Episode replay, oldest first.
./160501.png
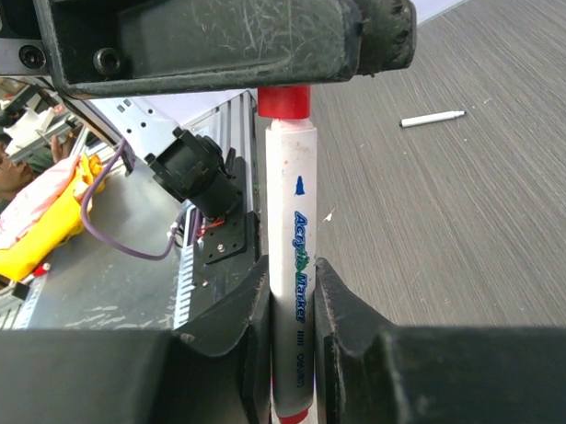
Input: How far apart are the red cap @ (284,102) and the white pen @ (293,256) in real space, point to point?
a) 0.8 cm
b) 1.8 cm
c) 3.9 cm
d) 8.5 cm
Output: c
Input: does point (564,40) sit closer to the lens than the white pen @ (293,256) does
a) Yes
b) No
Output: b
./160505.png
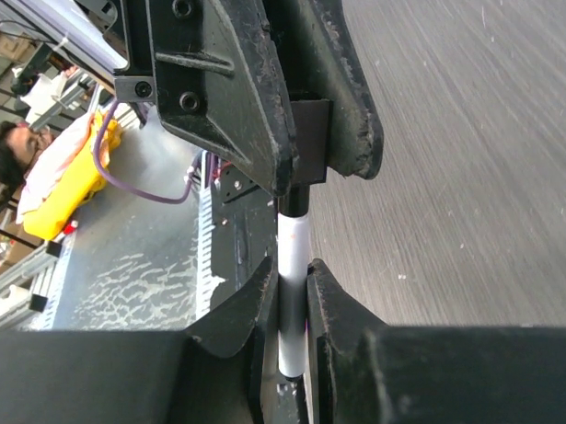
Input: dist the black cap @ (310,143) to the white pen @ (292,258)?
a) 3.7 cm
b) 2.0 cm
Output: a
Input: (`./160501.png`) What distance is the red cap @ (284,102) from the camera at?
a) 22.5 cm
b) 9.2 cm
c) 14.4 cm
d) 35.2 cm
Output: b
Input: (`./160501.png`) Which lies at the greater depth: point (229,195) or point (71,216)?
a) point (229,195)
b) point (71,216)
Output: b
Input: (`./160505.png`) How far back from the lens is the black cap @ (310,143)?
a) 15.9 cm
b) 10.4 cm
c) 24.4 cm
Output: b
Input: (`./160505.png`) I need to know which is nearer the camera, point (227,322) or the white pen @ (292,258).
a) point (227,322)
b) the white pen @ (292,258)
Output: a
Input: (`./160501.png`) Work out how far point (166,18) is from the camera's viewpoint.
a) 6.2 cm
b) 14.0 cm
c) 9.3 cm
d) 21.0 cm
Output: c
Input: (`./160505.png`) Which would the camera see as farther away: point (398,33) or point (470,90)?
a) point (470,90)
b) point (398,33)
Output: b
